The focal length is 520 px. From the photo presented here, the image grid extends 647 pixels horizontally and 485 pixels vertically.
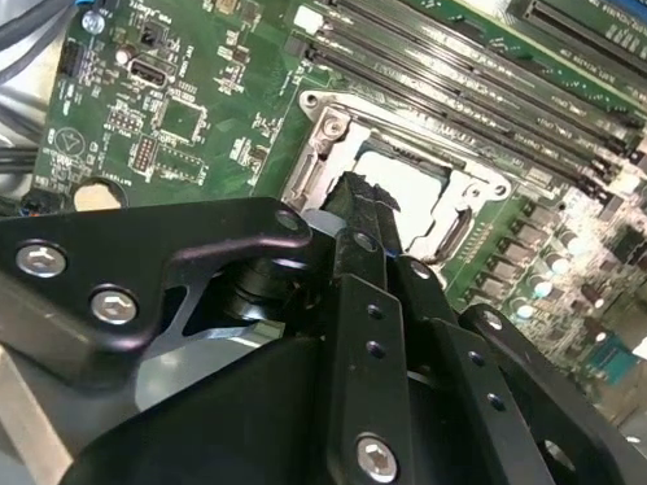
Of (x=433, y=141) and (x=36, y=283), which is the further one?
(x=433, y=141)

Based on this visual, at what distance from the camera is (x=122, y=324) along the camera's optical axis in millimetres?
68

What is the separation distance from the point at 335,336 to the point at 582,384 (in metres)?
0.249

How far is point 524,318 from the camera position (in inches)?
10.30

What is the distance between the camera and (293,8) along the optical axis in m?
0.194

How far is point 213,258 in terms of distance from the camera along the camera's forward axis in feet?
0.304

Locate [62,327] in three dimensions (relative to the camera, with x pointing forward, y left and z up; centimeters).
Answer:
(6.4, 3.3, -1.1)

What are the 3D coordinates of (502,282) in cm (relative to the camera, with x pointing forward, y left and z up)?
(25.2, -8.8, -1.9)

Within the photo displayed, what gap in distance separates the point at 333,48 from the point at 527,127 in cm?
8.8

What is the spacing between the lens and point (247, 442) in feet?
0.212

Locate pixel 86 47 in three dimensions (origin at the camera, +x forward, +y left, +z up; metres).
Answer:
(0.198, 0.092, 0.076)

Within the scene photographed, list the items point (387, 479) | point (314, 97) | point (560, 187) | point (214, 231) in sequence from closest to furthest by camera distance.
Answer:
point (387, 479), point (214, 231), point (314, 97), point (560, 187)

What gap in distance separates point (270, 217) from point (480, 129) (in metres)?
0.139

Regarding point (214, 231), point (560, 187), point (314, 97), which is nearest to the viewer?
point (214, 231)

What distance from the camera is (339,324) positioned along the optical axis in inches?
3.31

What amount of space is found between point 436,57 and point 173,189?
0.407ft

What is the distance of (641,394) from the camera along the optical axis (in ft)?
0.847

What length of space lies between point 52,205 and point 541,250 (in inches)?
8.86

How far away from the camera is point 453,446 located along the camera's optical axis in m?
0.079

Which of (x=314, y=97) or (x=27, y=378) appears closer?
(x=27, y=378)

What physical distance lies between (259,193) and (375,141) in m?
0.056

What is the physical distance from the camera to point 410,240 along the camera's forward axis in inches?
9.24

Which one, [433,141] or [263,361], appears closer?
[263,361]
